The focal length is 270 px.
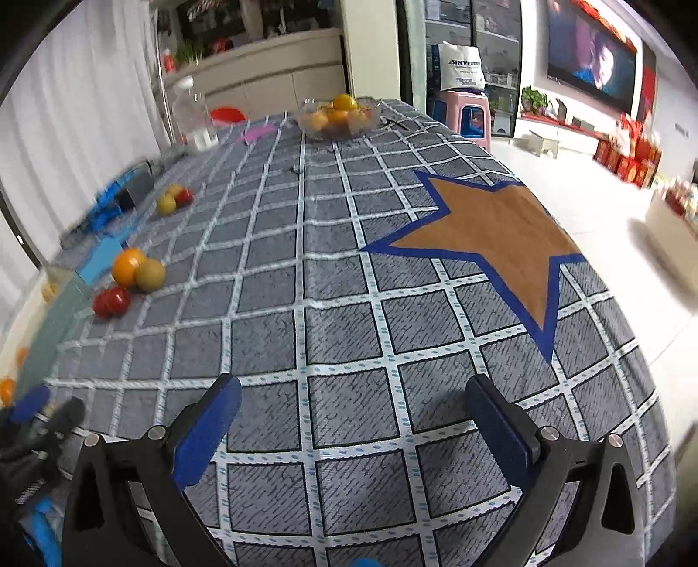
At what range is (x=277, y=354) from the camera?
0.429 ft

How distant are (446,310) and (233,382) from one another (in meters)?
0.111

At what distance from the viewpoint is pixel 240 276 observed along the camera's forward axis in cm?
16.8

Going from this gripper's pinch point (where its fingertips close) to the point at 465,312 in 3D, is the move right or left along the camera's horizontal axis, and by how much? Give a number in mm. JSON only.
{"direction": "right", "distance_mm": 60}

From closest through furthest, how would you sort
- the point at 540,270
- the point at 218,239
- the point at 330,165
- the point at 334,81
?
the point at 540,270
the point at 218,239
the point at 330,165
the point at 334,81

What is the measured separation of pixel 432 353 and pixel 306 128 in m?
0.342

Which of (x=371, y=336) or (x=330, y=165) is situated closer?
(x=371, y=336)

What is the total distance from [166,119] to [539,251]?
178.2 centimetres

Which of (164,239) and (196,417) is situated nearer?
(196,417)

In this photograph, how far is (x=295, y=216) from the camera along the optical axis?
20.6cm

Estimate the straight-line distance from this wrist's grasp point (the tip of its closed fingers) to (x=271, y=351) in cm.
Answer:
4.4

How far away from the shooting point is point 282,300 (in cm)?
15.2

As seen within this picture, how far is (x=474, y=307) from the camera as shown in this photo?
0.137 metres

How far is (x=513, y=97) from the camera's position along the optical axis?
139.3cm

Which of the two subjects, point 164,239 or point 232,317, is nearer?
point 232,317

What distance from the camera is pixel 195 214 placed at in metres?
0.238

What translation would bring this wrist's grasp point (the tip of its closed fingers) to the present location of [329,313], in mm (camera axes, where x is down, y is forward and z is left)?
(-28, 15, 14)

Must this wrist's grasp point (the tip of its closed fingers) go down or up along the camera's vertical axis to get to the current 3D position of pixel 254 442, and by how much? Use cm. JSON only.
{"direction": "down", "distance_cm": 2.9}

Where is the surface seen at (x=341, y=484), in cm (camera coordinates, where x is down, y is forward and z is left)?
(7.6, 9.0, 0.4)

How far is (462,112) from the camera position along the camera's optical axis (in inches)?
51.53

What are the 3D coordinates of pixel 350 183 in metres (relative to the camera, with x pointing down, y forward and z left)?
(-0.106, 0.233, 0.001)

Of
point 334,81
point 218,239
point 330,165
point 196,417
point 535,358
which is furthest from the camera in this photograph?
point 334,81

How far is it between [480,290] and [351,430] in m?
0.103

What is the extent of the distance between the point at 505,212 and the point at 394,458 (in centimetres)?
19.0

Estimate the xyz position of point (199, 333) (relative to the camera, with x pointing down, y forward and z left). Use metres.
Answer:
(0.021, 0.142, 0.092)

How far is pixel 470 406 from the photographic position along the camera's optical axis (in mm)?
100

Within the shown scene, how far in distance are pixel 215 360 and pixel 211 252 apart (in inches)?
3.89
